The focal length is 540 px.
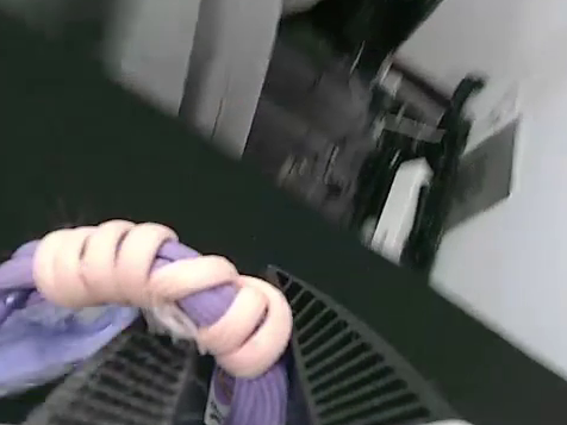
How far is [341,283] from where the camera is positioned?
427 millimetres

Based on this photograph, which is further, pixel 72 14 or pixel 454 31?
pixel 454 31

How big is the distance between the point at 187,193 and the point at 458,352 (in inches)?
9.92

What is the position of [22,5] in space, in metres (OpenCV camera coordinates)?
(-0.248, -0.196, 0.507)

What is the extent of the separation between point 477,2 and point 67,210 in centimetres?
158.5

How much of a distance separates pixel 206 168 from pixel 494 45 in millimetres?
1429

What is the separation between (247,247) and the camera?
1.336ft

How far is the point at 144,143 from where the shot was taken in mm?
410

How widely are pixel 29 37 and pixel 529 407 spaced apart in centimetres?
49.5

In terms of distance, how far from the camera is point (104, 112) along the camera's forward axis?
0.407 m

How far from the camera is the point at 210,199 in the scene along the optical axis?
412mm

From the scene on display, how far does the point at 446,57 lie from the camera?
176.3 cm

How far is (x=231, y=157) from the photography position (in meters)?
0.436

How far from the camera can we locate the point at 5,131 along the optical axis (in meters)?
0.370

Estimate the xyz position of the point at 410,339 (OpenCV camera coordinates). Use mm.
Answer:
(100, 100, 431)

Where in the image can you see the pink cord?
(148, 267)

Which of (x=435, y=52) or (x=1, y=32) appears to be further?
(x=435, y=52)
